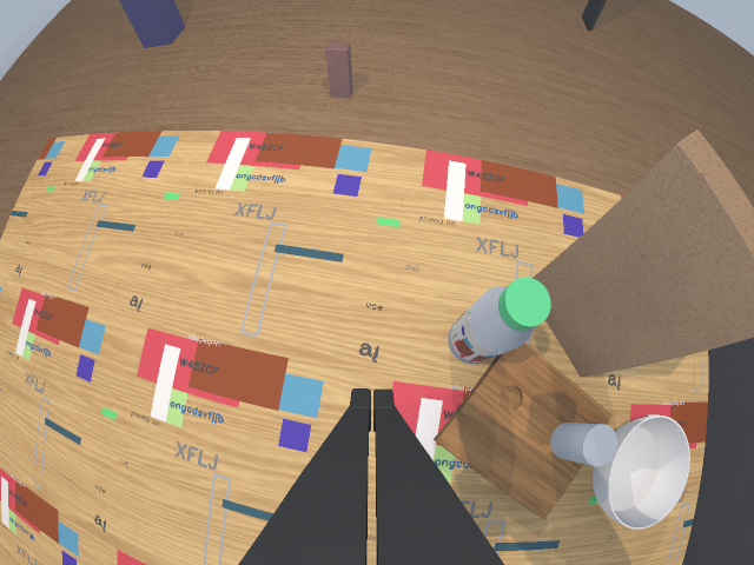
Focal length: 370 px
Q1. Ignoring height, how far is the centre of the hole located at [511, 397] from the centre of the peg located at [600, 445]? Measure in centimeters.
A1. 7.1

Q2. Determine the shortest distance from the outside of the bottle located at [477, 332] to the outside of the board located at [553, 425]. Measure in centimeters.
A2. 0.6

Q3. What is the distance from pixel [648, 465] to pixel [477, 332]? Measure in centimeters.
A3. 27.0

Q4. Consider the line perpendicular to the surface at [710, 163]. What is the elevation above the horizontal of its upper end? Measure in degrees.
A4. 90

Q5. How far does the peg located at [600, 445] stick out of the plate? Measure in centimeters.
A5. 5.7

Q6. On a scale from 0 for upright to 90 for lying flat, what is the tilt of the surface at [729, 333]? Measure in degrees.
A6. 0

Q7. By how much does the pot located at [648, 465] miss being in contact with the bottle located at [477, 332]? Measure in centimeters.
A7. 14.4

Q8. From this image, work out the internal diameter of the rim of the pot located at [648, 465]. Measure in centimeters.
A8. 10.7

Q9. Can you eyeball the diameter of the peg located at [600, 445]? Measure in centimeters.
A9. 3.4

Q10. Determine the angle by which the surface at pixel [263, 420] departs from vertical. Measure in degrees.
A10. 90

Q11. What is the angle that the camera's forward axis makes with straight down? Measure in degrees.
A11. 18

